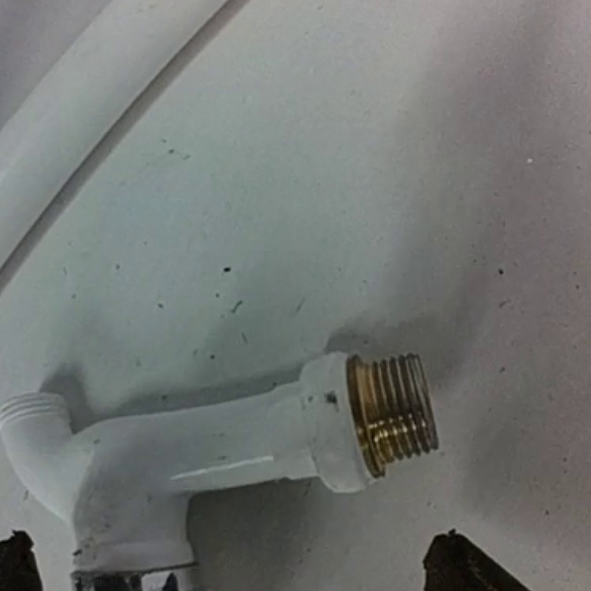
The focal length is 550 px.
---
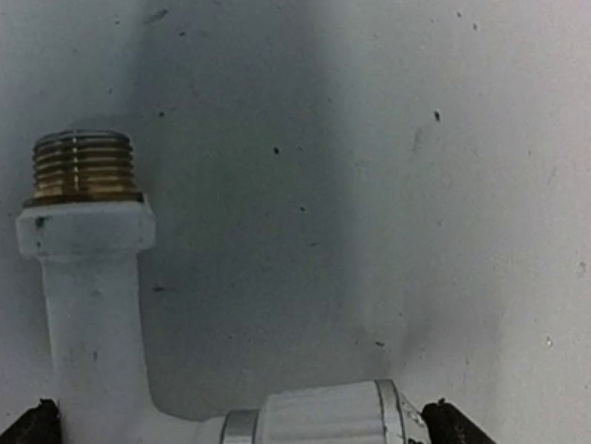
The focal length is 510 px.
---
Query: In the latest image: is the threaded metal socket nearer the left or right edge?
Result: Left
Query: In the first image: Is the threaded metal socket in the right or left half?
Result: Right
